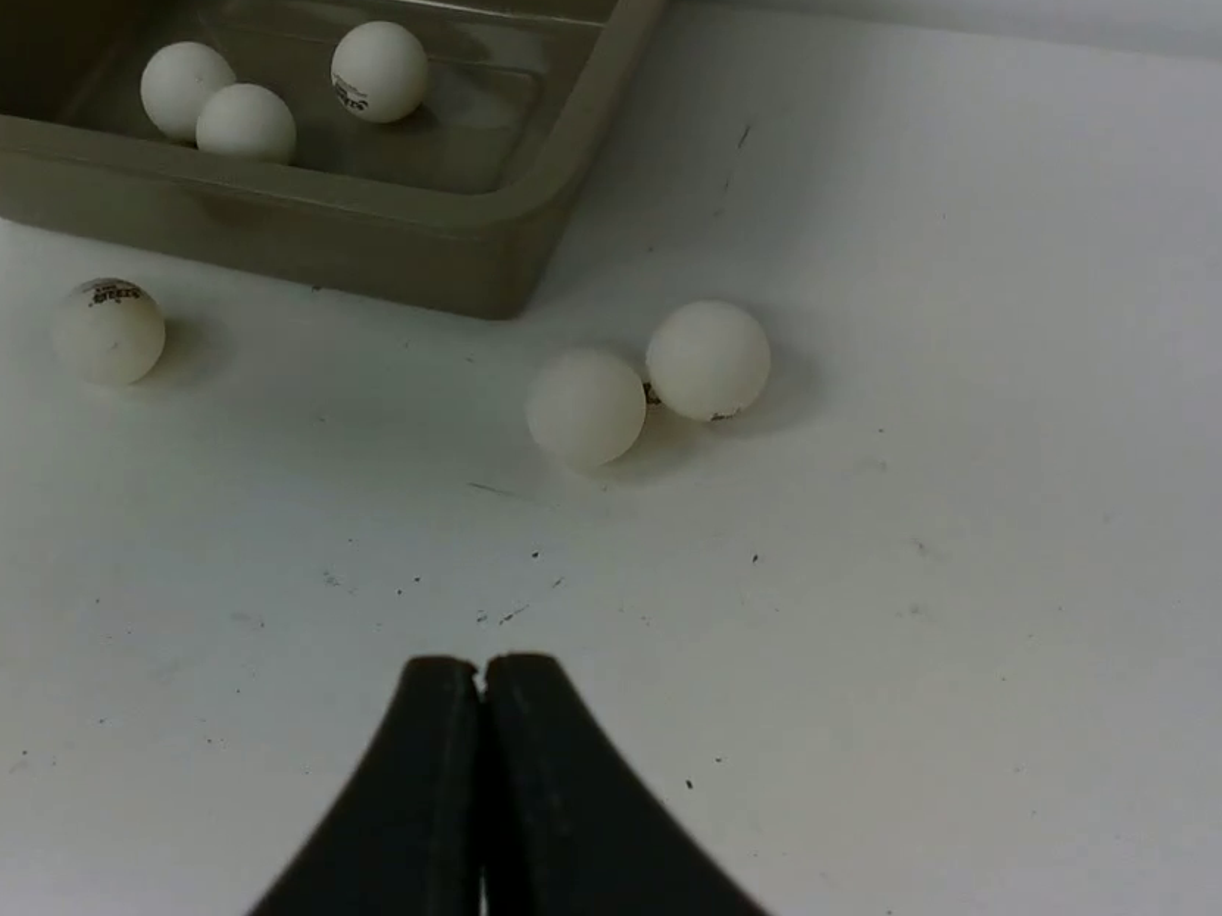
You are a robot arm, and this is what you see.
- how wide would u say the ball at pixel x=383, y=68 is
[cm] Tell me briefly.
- Edge to edge, the ball at pixel x=383, y=68 spans 3.9 centimeters.
